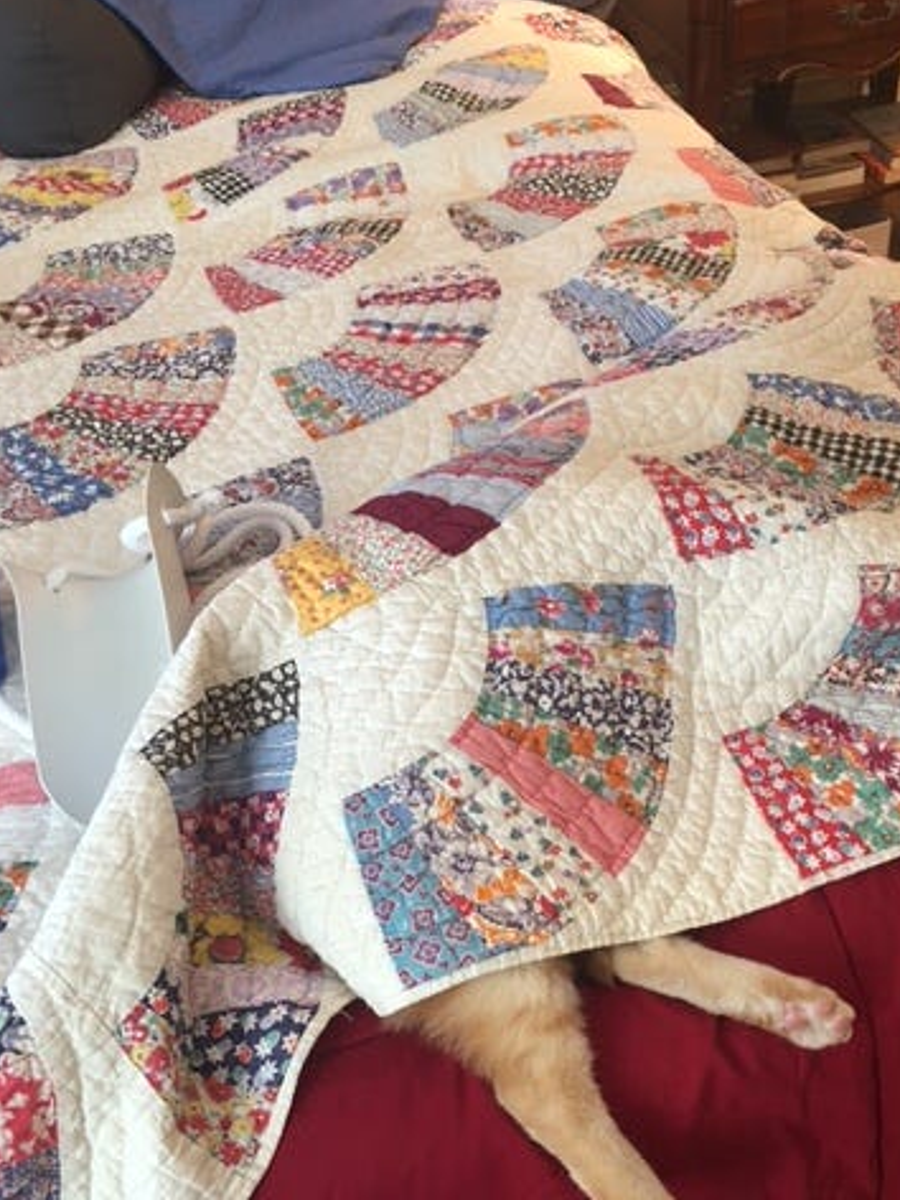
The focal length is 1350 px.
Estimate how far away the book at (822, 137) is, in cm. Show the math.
Opposite edges: (792, 147), (866, 138)
Physical span ≈ 13.4 cm
Apparent span = √((866 - 792)² + (147 - 138)²) = 75 px
Depth = focal length · physical span / apparent span = 1350 · 13.4 / 75 = 241.2 cm
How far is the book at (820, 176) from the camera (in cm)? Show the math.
Opposite edges: (765, 177), (863, 163)
Physical span ≈ 17.5 cm
Apparent span = √((863 - 765)² + (177 - 163)²) = 99 px
Depth = focal length · physical span / apparent span = 1350 · 17.5 / 99 = 238.6 cm
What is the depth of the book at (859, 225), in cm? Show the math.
Opposite edges: (817, 206), (886, 256)
Physical span ≈ 15.3 cm
Apparent span = √((886 - 817)² + (256 - 206)²) = 85 px
Depth = focal length · physical span / apparent span = 1350 · 15.3 / 85 = 243.0 cm
